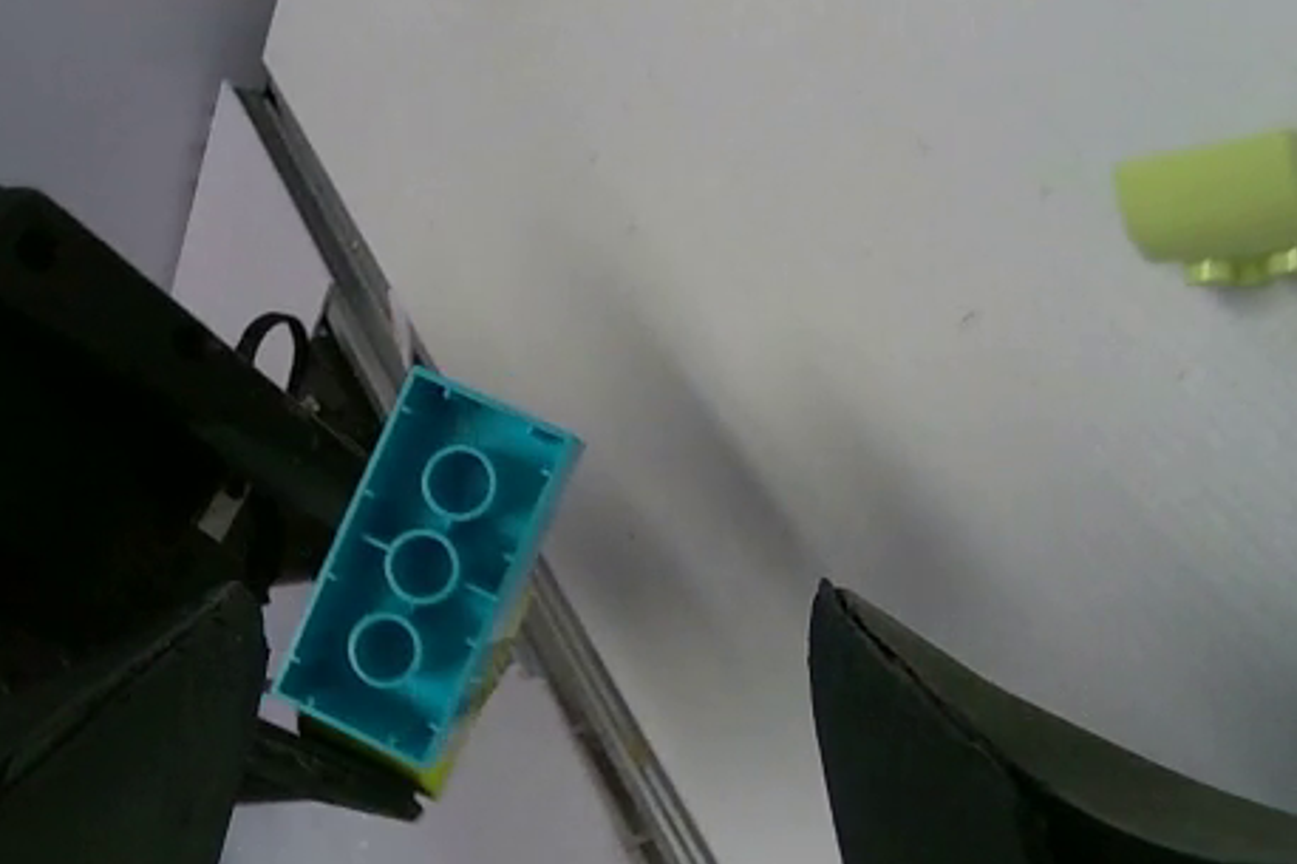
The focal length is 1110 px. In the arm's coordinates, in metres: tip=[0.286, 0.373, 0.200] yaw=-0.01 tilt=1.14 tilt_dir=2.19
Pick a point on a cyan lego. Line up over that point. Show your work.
Cyan lego: at (429, 576)
Spot straight below the gripper: (1157, 531)
Offset right in the picture ≈ -0.049 m
Offset up in the picture ≈ -0.002 m
Picture right, in the arm's axes = (cos(yaw), sin(yaw)) = (cos(-0.01), sin(-0.01)) = (1.000, -0.010)
Picture up, in the arm's axes = (-sin(yaw), cos(yaw)) = (0.010, 1.000)
Move = offset right * picture right + offset up * picture up = -0.049 * (1.000, -0.010) + (-0.002) * (0.010, 1.000) = (-0.049, -0.002) m
New position = tip + move = (0.286, 0.373) + (-0.049, -0.002) = (0.237, 0.371) m
Distance to move = sqrt((-0.049)^2 + (-0.002)^2) = 0.049 m
Already lined up (within 0.02 m)? 0.049 >= 0.02, so no
